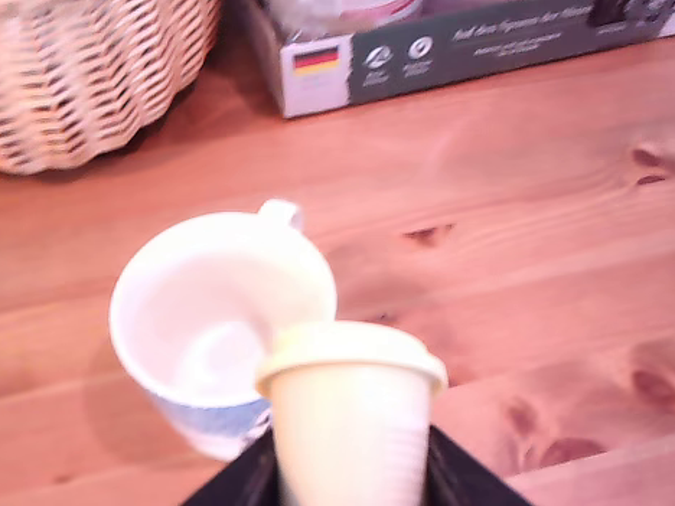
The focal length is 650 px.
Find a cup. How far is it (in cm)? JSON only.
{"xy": [201, 302], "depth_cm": 29.8}
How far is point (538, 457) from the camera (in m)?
0.295
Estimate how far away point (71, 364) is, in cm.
31.8
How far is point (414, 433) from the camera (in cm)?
11.2
